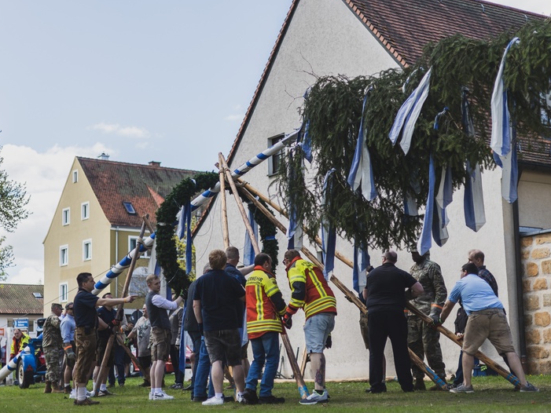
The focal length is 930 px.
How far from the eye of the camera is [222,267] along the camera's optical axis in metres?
11.6

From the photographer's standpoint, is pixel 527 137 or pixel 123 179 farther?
pixel 123 179

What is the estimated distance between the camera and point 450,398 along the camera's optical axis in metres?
10.9

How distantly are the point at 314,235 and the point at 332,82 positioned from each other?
2.10m

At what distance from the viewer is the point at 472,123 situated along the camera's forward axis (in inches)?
443

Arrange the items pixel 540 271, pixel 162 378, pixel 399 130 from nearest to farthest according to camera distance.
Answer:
pixel 399 130 → pixel 162 378 → pixel 540 271

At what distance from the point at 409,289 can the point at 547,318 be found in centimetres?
517

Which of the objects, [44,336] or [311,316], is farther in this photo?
[44,336]

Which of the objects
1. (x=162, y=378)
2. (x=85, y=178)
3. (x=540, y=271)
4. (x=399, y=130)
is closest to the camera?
(x=399, y=130)

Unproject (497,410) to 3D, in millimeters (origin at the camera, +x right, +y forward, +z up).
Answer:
(2125, 8887, -1948)

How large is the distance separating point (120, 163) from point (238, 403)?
164 ft

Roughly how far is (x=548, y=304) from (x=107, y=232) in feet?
132

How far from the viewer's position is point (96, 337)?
1293 centimetres

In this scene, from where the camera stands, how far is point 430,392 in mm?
12247

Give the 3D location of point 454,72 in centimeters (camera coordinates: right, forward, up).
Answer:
(210, 1086, 157)

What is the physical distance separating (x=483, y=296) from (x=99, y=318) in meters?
5.99

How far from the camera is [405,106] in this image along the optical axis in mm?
11121

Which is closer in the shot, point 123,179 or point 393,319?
point 393,319

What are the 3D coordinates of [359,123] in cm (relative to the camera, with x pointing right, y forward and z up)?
(109, 1202, 107)

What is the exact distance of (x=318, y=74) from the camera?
22.7 meters

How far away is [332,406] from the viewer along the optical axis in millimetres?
10434

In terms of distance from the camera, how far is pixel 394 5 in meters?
23.0

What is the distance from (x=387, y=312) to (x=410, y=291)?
20.1 inches
